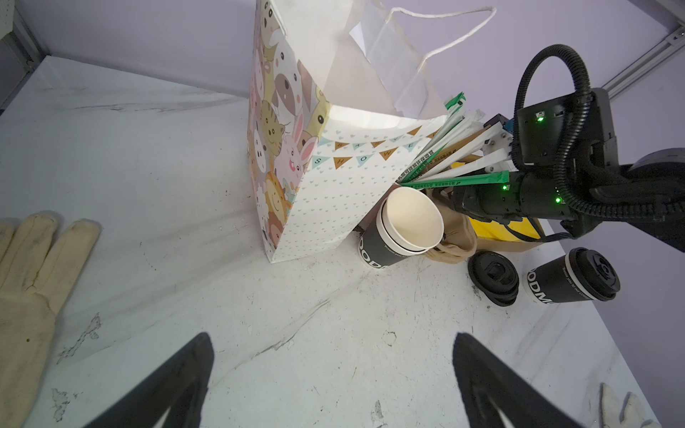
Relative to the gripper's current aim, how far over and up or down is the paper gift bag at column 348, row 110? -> Depth aside, aligning with the paper gift bag at column 348, row 110 needs a move of 1.0 centimeters to the right and 7.2 centimeters up.
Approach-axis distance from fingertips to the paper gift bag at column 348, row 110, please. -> The axial distance from the jaws to the paper gift bag at column 348, row 110 is 10.4 centimeters.
